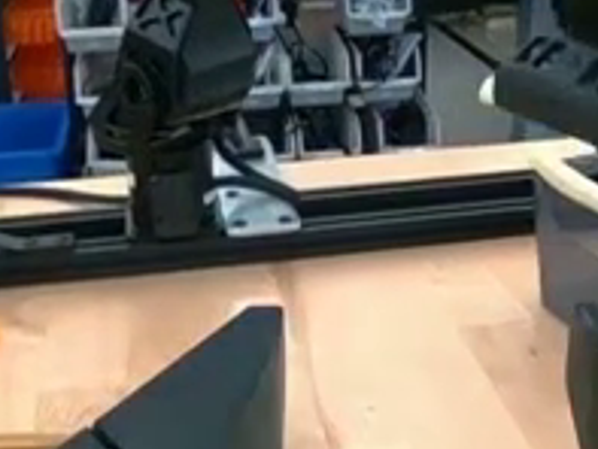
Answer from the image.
[request] What's the spatial distance between the spot at (65, 13) and the spot at (308, 204), in meters? Number only.
[reply] 1.826
[request] In this picture, how far from the camera is the spot at (65, 13), in meters? Number only.
[reply] 2.361
[request] whats closer to the camera the spot at (338, 1) or the spot at (89, 371)
[reply] spot at (89, 371)
[request] How long would a straight line from the spot at (31, 195) to the spot at (338, 1) be, in meters? Number only.
[reply] 1.593
[request] Depth-wise, which is further back, the spot at (371, 119) or the spot at (31, 195)?
[reply] spot at (371, 119)
[request] what depth is the spot at (578, 398) at
[meters] Number only.
[reply] 0.103
[request] How far away from the viewer does the spot at (308, 204) sit, in meters? Number only.
[reply] 0.697
[request] Next, the distance between the spot at (578, 398) and the spot at (371, 119). [meters] Number only.
[reply] 2.303
